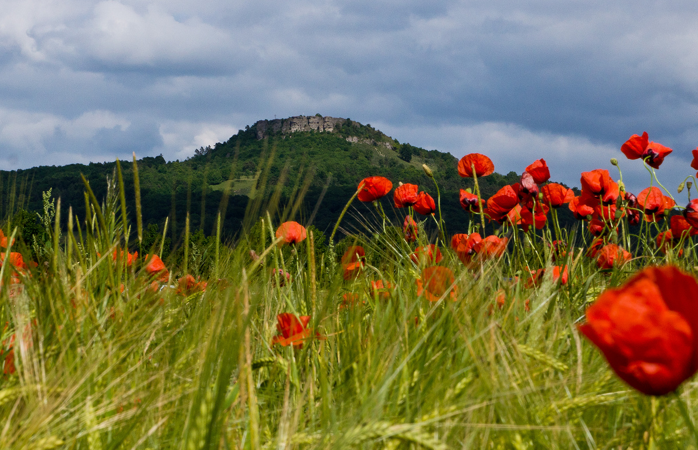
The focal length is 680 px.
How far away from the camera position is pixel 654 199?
2773mm

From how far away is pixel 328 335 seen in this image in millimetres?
1498

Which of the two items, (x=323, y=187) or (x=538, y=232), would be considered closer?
(x=323, y=187)

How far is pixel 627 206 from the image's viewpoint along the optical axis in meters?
2.88

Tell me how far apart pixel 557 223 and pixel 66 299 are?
79.9 inches

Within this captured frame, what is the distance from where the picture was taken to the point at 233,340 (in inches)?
28.1

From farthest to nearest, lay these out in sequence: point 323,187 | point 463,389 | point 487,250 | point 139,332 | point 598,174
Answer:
point 598,174 > point 487,250 > point 323,187 > point 139,332 > point 463,389

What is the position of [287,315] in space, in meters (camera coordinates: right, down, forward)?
(-0.13, 0.20, 1.48)

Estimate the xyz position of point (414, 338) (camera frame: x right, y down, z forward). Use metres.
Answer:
(0.12, 0.22, 1.28)

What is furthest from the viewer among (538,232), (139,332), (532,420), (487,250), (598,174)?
(538,232)

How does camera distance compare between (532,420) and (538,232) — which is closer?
(532,420)

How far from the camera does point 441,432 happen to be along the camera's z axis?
83cm

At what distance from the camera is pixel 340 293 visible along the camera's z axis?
5.91 feet

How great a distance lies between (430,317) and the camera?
4.80 ft

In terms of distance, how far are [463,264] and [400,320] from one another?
0.64m

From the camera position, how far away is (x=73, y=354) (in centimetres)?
109

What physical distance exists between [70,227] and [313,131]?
77023mm

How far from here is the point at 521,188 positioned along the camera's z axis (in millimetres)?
2718

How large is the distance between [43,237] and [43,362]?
232 centimetres

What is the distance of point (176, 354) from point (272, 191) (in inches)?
14.5

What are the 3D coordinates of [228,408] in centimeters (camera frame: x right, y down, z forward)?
(-19, 29, 107)

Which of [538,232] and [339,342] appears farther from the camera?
[538,232]

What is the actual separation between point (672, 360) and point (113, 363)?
0.72 m
